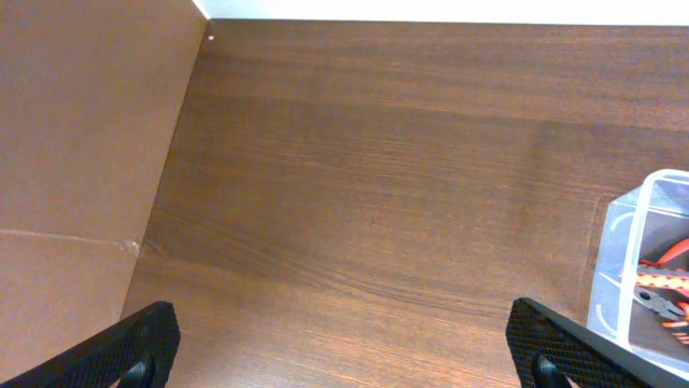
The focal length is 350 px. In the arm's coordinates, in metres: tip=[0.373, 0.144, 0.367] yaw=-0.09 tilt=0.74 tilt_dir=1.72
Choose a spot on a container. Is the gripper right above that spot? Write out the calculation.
Container: at (616, 314)
Where the gripper would land: (407, 295)
Offset right in the picture ≈ 0.198 m
Offset up in the picture ≈ -0.014 m
Picture right, in the arm's axes = (cos(yaw), sin(yaw)) = (cos(-0.09), sin(-0.09)) = (0.996, -0.090)
Picture up, in the arm's axes = (-sin(yaw), cos(yaw)) = (0.090, 0.996)
Move = offset right × picture right + offset up × picture up = 0.198 × (0.996, -0.090) + (-0.014) × (0.090, 0.996) = (0.196, -0.032) m
Target = tip + move = (0.373, 0.144) + (0.196, -0.032) = (0.569, 0.112) m
Length of the move = √(0.196² + (-0.032)²) = 0.199 m
Lined up (within 0.02 m)? 0.199 ≥ 0.02, so no
